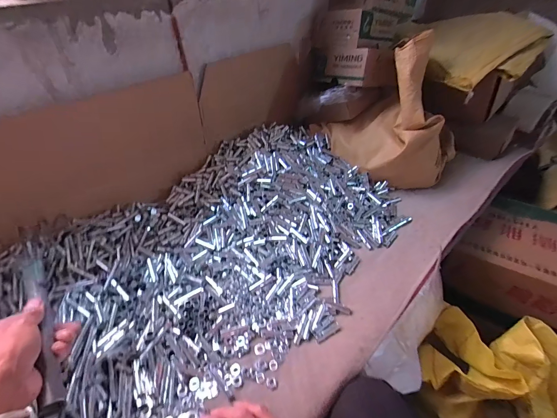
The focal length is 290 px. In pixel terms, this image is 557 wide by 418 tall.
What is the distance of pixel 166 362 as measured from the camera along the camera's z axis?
40.0cm

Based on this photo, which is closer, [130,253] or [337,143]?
[130,253]

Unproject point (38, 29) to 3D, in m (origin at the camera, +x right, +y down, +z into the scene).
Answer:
(-0.335, -0.250, 0.399)

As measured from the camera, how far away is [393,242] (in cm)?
56.8

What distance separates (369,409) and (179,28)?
67.0cm

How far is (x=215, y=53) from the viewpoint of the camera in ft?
1.902

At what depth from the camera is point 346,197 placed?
0.618 metres

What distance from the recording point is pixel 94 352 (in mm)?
381

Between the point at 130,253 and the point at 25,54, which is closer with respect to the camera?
the point at 25,54

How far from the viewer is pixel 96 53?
1.500 feet

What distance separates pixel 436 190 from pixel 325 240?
11.84 inches

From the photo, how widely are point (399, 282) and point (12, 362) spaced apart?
517 mm

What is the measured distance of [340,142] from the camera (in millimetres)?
707

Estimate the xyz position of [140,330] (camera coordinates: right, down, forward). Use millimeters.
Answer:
(-195, 173, 407)

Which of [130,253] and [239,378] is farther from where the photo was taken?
[130,253]

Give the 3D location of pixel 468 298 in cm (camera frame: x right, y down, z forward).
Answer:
(52.5, 24.7, 79.0)

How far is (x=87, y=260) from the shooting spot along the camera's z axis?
49.0 cm

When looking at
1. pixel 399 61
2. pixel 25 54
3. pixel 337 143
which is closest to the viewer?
pixel 25 54

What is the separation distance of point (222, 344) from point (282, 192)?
300mm

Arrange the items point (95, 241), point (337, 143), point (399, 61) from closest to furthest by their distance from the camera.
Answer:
point (95, 241) → point (399, 61) → point (337, 143)

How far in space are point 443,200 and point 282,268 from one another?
392mm

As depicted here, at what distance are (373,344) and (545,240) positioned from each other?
0.590 metres

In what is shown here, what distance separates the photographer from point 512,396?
1.492 feet
